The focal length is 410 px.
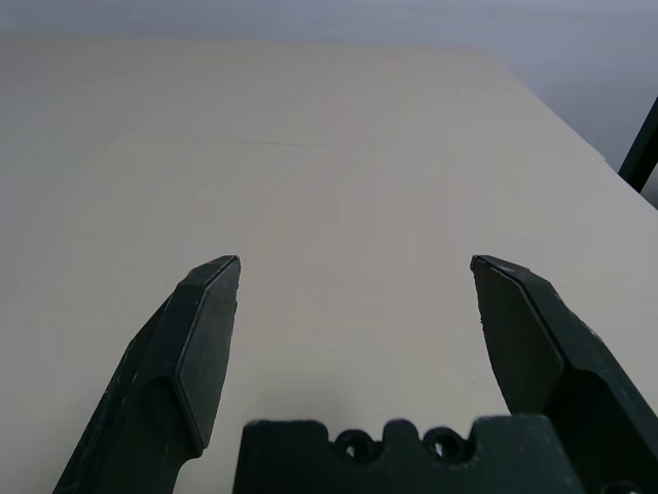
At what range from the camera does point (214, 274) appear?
0.346 ft

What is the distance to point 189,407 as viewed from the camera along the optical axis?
82 mm

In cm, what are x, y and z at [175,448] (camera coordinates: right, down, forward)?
(-3.0, 4.1, 8.3)

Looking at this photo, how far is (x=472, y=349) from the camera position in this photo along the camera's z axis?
0.21 meters

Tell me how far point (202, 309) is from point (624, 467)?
0.284 ft

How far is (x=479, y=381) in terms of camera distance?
19.8 cm

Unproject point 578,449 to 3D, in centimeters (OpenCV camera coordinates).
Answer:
(5.2, 4.0, 8.0)

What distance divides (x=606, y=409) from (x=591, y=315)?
192mm

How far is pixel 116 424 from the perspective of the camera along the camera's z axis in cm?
6.7

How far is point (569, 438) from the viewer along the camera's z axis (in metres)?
0.08

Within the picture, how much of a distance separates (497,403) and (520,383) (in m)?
0.11

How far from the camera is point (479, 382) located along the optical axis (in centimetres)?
19.7

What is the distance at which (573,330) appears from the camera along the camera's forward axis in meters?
0.09

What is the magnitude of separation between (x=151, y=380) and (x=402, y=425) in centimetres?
4.6

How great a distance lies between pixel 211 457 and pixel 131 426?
11.4 cm

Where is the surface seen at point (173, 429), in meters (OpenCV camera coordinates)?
(-0.030, 0.037, 0.082)

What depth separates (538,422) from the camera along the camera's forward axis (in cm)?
6.2

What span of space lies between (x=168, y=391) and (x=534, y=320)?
79mm
